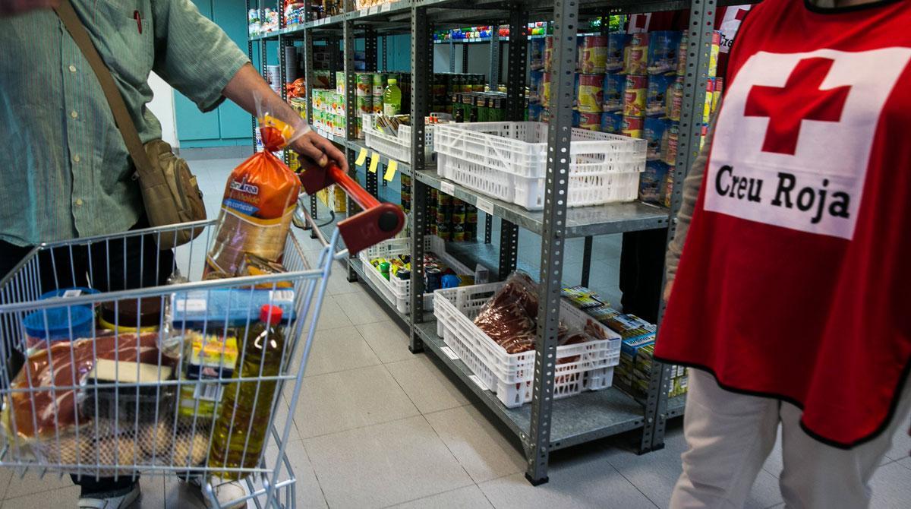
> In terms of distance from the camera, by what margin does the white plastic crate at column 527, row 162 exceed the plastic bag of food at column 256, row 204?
0.78 m
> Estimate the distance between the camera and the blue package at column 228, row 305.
1.28 m
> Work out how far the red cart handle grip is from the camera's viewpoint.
1.24 m
